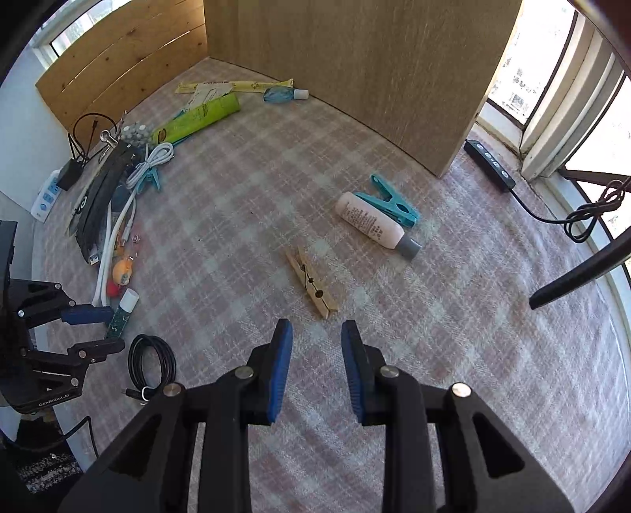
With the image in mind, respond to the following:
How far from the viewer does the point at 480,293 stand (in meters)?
0.18

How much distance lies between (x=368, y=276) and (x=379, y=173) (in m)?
0.11

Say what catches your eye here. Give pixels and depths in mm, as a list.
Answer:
- wooden clothespin (311, 282): 200 mm

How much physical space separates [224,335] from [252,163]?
18.3 cm

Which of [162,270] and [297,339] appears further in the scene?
[162,270]

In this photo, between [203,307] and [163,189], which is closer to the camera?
[203,307]

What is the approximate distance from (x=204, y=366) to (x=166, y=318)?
64mm

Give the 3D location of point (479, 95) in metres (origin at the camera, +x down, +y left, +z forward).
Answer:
(-0.126, -0.123, 0.118)

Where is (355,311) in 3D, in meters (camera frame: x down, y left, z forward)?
(0.038, -0.032, 0.190)

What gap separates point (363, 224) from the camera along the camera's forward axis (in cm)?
19.9

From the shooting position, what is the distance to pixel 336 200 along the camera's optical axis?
0.22 m

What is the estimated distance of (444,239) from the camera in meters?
0.20

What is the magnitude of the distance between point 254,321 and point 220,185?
15.5 centimetres

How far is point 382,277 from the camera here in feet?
0.64

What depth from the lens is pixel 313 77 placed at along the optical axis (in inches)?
9.27

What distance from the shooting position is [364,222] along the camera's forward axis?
19.8 centimetres

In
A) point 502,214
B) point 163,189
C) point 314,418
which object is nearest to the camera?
point 314,418

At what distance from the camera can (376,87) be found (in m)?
0.18
